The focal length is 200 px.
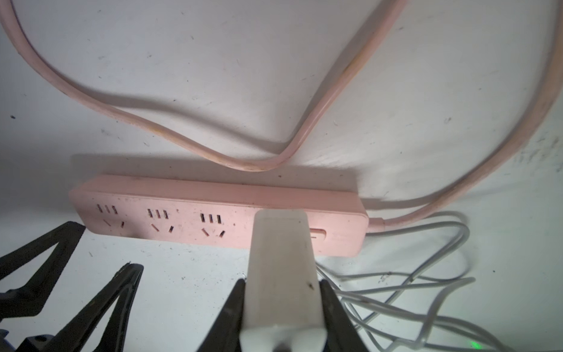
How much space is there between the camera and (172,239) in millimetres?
167

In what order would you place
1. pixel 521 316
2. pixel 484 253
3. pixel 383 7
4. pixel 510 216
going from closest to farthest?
pixel 383 7, pixel 510 216, pixel 484 253, pixel 521 316

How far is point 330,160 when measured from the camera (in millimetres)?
151

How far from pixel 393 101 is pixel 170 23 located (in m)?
0.14

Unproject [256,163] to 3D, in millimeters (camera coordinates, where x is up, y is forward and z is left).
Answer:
(9, 156, 19)

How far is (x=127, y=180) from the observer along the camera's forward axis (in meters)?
0.17

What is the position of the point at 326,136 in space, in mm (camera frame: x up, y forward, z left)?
(26, 142, -32)

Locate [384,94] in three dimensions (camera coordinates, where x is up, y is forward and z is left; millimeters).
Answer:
(47, 126, -64)

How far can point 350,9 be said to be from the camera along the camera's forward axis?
0.11m

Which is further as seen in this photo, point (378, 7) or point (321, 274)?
point (321, 274)

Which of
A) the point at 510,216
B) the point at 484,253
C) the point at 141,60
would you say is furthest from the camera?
the point at 484,253

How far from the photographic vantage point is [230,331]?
0.07 m

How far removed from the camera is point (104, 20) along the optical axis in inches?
4.69

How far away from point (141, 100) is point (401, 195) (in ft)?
0.67

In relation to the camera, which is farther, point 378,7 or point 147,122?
point 147,122

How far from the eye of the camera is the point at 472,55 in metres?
0.11

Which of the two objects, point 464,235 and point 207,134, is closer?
point 207,134

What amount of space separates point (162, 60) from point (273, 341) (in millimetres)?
152

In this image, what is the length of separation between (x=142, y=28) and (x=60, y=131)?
0.360 ft

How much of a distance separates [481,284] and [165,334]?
1.395 feet

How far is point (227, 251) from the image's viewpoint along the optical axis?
213 millimetres

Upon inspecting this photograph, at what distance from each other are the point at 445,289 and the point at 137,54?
0.33 metres

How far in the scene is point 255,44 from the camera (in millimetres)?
119
